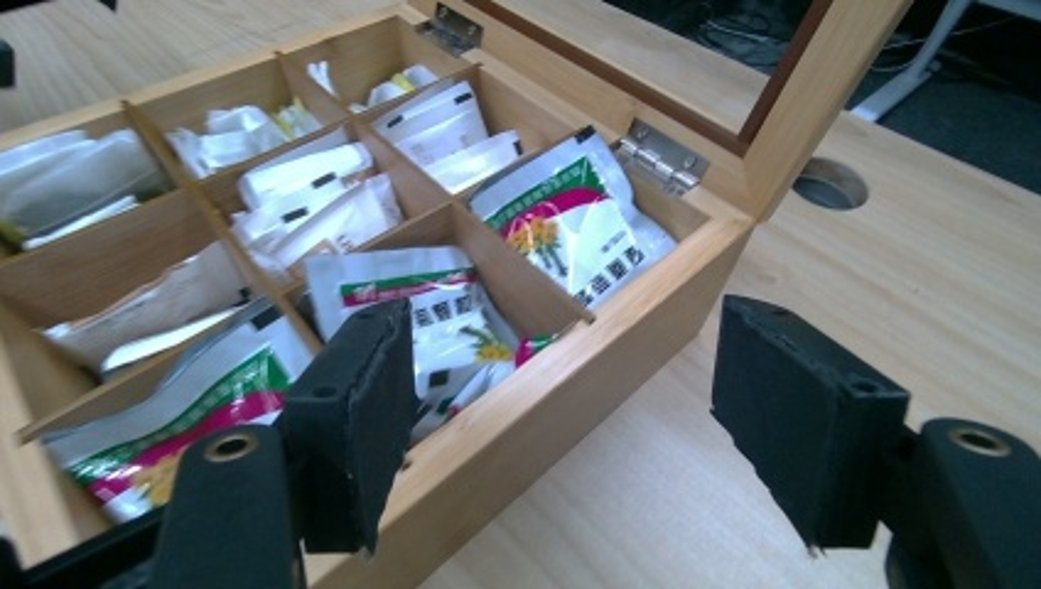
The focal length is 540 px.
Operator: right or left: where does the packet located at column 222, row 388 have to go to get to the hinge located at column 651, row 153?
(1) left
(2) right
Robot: 2
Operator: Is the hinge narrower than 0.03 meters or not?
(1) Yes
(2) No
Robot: 1
